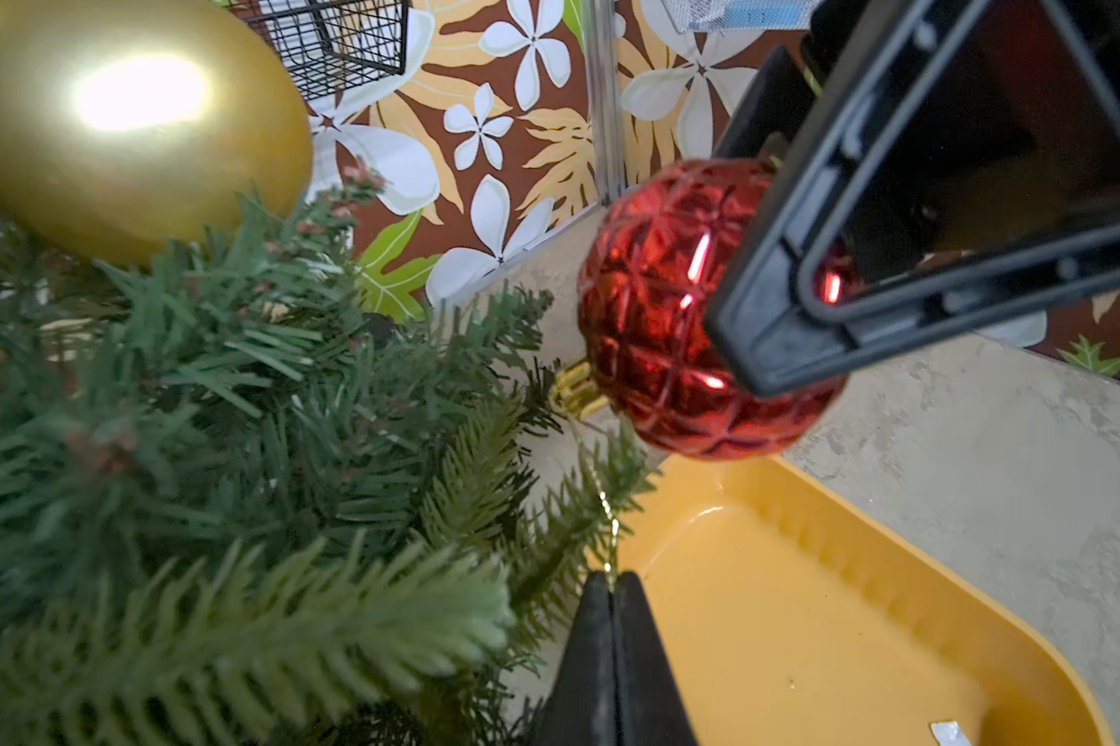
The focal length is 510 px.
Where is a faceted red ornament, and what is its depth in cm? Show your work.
Location: (658, 312)
Edge pixels: (650, 178), (747, 457)
Apparent size = sqrt((747 - 650)^2 + (457 - 178)^2) = 295 px
Physical size ≈ 5.6 cm
Distance = focal length * physical size / apparent size = 510 * 5.6 / 295 = 9.7 cm
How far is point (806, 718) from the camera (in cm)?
29.1
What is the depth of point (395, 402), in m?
0.133
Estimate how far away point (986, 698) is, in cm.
28.7
